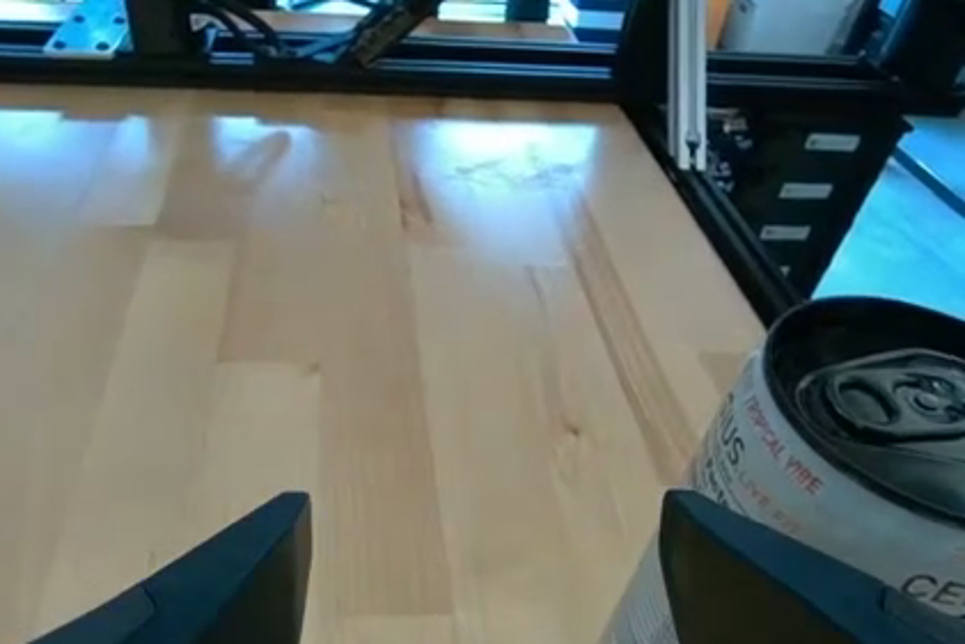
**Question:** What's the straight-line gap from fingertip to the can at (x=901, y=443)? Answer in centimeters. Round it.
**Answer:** Approx. 7cm.

